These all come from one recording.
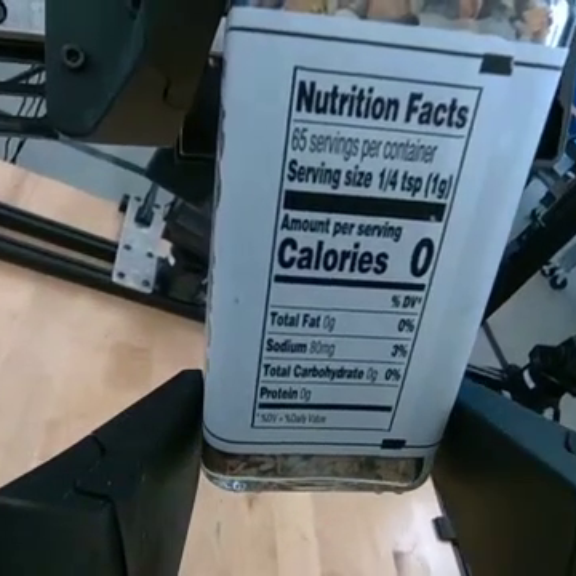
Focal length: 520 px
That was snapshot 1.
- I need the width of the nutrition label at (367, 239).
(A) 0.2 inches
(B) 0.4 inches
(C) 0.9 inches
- C
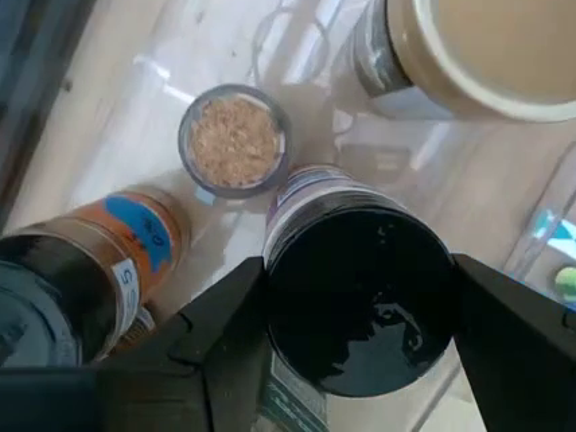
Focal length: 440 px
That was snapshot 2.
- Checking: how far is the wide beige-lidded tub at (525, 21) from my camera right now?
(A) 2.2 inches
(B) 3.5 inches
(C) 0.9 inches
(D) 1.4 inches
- B
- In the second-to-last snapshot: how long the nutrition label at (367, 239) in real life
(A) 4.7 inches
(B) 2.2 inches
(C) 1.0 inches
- B
